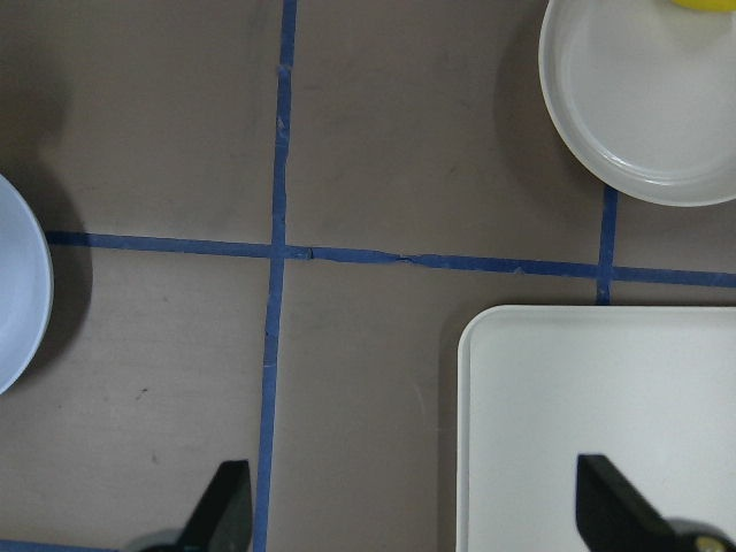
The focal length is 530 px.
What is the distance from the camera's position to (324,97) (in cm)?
38.8

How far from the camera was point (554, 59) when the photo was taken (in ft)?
1.204

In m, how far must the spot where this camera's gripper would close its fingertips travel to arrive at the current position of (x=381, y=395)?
0.234

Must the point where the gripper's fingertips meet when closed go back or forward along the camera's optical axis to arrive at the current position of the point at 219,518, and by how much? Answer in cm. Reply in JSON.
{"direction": "back", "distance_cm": 4.3}

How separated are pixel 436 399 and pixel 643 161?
0.733ft

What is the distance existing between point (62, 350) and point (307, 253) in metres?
0.199

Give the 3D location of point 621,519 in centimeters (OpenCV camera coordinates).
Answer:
(5.6, 5.5, 12.0)

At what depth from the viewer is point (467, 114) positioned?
38.5 cm

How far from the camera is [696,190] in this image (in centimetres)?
36.6

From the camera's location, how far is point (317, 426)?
395 millimetres

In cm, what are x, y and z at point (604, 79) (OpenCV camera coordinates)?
(16.4, -13.8, 37.5)

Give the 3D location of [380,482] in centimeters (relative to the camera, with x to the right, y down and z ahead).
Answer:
(0.7, 15.2, 39.5)

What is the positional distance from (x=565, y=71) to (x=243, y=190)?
0.243m

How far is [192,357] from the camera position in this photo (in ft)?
1.302

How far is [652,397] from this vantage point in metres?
0.384

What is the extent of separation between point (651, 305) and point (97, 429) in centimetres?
41.8

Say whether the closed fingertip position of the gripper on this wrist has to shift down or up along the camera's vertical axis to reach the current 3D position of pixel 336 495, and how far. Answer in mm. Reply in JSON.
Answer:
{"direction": "down", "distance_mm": 105}

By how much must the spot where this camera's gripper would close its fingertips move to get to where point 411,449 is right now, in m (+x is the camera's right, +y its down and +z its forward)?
(0.018, 0.070, 0.233)

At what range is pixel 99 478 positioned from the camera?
402mm

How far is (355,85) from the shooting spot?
0.387 metres

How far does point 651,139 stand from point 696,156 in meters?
0.034

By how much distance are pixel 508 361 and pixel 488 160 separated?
0.479 feet
